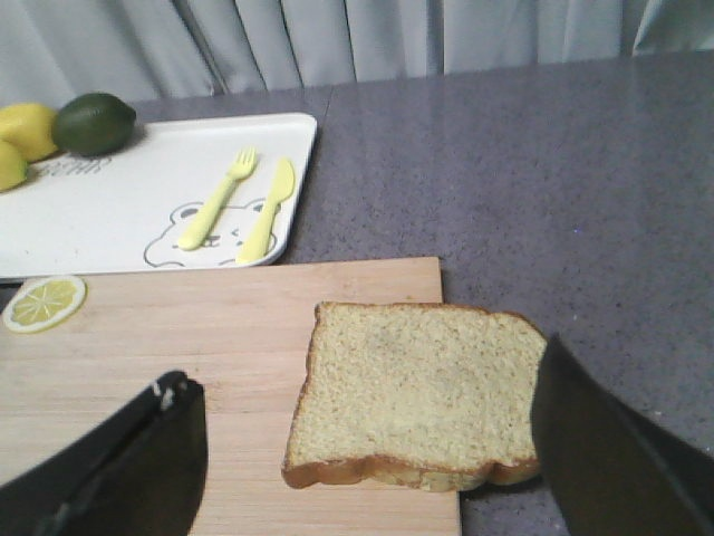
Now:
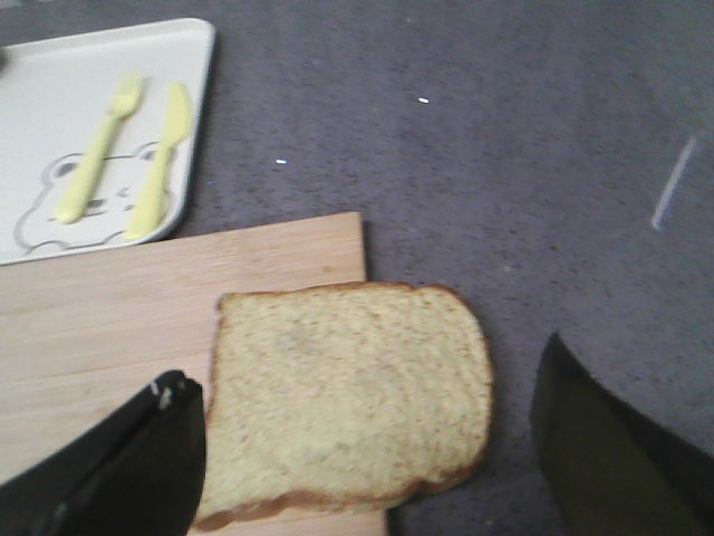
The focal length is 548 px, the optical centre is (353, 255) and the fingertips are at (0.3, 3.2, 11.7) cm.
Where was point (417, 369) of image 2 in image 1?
[492, 374]
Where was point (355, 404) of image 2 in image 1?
[435, 395]
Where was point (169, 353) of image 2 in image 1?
[270, 347]
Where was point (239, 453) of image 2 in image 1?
[329, 421]
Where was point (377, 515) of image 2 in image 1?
[451, 495]
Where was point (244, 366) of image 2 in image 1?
[337, 356]
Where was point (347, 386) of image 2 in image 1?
[428, 381]
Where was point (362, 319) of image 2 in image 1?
[442, 331]
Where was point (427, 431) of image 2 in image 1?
[501, 424]
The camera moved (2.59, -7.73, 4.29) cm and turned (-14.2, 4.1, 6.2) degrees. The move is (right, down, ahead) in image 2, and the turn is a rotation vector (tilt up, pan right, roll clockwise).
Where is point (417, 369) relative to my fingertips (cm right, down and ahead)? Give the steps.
In image 1: (492, 374)
Lens distortion: small
With the camera's turn undone = (492, 374) rotated by (14.2, -4.1, -6.2) degrees = (453, 223)
Disparity in y = 223 - 369 = -146 px
Pixels from centre = 223 - 255 = -32 px
Depth = (focal length * move down - pixels from centre * move ahead) / disparity = (548 * (-7.73) - (-32) * 4.29) / (-146) = (-4236.04 - (-137.28)) / (-146) = -4098.76 / (-146) = 28.1 cm
Right of the camera = (x - centre x) * depth / focal length = (417 - 353) * 28.1 / 548 = 3.3 cm
Down from the camera = (y - centre y) * depth / focal length = (369 - 255) * 28.1 / 548 = 5.8 cm
Offset = (right, down, depth) - fingertips = (3.3, 5.8, 28.1) - (0.3, 3.2, 11.7) = (3.0, 2.6, 16.4) cm
Between the fingers? no
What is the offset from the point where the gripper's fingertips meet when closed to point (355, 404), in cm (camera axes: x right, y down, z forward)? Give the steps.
In image 1: (435, 395)
Lens distortion: small
With the camera's turn undone = (435, 395) rotated by (14.2, -4.1, -6.2) degrees = (400, 249)
Disparity in y = 249 - 404 = -155 px
Pixels from centre = 249 - 255 = -6 px
Depth = (focal length * move down - pixels from centre * move ahead) / disparity = (548 * (-7.73) - (-6) * 4.29) / (-155) = (-4236.04 - (-25.74)) / (-155) = -4210.3 / (-155) = 27.2 cm
Right of the camera = (x - centre x) * depth / focal length = (355 - 353) * 27.2 / 548 = 0.1 cm
Down from the camera = (y - centre y) * depth / focal length = (404 - 255) * 27.2 / 548 = 7.4 cm
Offset = (right, down, depth) - fingertips = (0.1, 7.4, 27.2) - (0.3, 3.2, 11.7) = (-0.2, 4.2, 15.5) cm
Between the fingers? no
